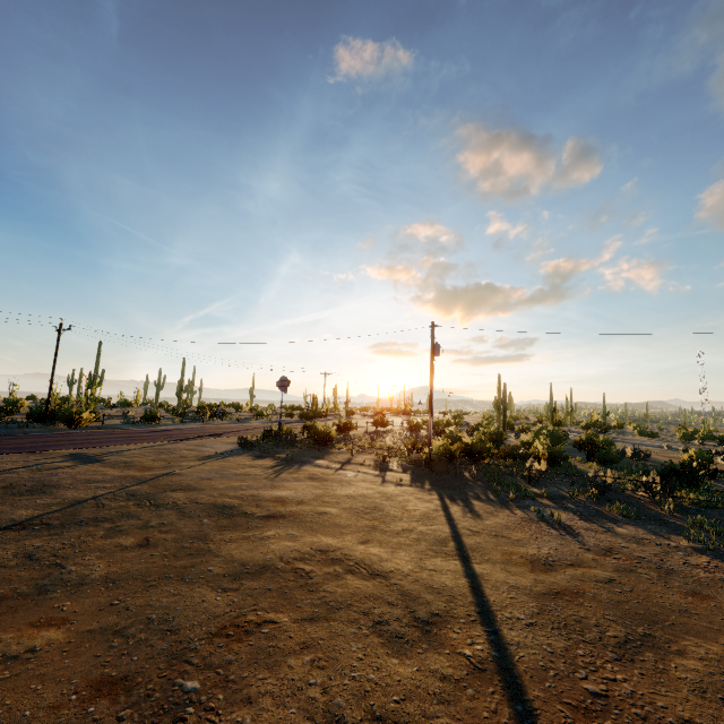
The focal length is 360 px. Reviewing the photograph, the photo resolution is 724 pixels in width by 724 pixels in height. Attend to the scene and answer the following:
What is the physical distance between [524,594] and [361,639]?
3.45m

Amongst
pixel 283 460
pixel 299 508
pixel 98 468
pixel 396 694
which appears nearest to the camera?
pixel 396 694

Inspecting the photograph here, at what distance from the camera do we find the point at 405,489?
14.5 meters

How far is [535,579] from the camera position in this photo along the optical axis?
7.45 meters

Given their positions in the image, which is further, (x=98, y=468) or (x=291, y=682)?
(x=98, y=468)

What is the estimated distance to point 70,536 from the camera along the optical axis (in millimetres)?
8242

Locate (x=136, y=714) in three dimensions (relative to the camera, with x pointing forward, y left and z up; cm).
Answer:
(387, 241, -377)

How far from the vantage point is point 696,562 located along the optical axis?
8.86 metres

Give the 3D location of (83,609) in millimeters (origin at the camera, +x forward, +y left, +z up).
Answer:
(5680, 4375, -3878)

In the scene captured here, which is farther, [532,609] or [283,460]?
[283,460]

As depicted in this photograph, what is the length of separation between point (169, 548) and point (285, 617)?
3.77m

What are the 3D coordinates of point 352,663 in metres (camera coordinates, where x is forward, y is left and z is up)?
(4.76, 0.13, -3.97)

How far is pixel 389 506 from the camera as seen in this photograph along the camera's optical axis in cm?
1198

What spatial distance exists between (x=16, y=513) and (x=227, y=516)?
5.30 m

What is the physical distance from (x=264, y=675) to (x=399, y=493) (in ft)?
31.7

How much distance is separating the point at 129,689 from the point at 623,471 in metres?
25.5

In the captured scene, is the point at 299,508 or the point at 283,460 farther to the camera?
the point at 283,460

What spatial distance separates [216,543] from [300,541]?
1.89m

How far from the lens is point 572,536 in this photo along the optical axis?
33.4 ft

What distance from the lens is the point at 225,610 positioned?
227 inches

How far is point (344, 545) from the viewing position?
851 cm

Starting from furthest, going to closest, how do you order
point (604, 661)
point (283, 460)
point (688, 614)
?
point (283, 460) → point (688, 614) → point (604, 661)

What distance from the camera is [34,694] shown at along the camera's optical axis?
4.08m
